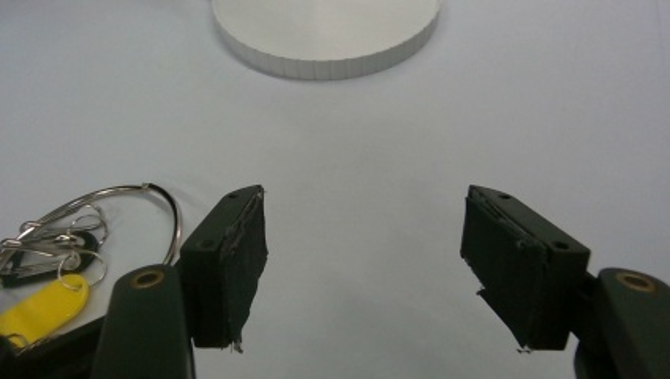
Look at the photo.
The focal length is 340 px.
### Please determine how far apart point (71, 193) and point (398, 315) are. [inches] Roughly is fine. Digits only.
7

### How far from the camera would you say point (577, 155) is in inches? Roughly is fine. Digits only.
7

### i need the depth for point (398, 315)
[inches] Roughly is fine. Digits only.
6

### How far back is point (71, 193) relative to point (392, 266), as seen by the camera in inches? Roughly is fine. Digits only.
1

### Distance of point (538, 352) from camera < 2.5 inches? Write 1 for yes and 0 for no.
0

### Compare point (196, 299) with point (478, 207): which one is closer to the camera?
point (196, 299)

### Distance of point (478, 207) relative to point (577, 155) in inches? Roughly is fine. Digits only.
6

